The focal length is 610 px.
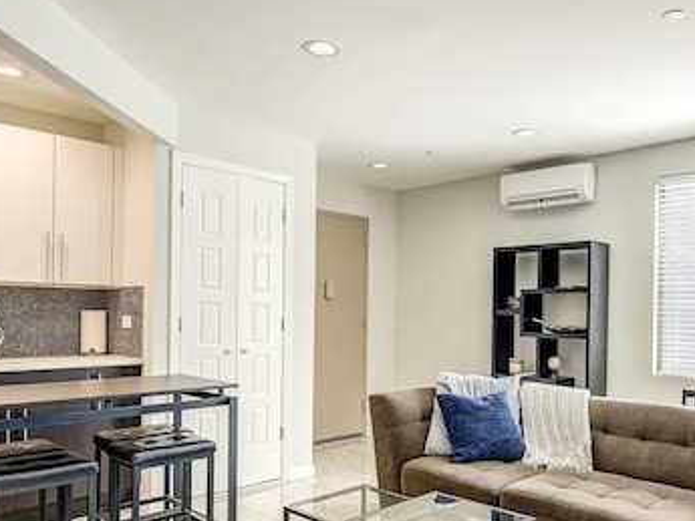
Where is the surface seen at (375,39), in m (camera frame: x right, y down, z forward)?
(0.14, -1.00, 2.88)

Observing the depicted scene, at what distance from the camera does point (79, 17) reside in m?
2.88

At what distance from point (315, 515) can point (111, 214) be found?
2721 mm

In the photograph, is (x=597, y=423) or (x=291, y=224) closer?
(x=597, y=423)

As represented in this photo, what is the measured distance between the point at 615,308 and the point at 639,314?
0.20m

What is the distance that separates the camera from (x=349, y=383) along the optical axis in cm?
597

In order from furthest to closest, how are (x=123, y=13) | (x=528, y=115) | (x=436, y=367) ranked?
(x=436, y=367) > (x=528, y=115) > (x=123, y=13)

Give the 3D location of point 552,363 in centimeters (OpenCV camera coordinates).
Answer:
(167, 83, 476)

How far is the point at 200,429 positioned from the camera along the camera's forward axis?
4081 millimetres

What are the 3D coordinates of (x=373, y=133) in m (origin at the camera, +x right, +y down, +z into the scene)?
(0.20, -0.88, 4.41)

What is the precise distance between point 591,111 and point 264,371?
2.79m

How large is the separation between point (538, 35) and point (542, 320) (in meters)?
2.88

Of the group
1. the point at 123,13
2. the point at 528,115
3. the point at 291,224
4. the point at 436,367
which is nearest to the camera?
the point at 123,13

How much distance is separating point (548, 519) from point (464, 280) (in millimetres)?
3367

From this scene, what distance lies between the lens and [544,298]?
16.6 ft

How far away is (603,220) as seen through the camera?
464 centimetres

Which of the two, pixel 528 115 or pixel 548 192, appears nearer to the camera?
pixel 528 115

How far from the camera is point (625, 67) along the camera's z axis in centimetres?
301

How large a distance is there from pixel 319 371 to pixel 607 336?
8.52ft

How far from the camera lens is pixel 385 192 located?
6.37 m

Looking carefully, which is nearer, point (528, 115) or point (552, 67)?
point (552, 67)

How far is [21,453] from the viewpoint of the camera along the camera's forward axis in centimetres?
275

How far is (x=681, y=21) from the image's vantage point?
98.7 inches
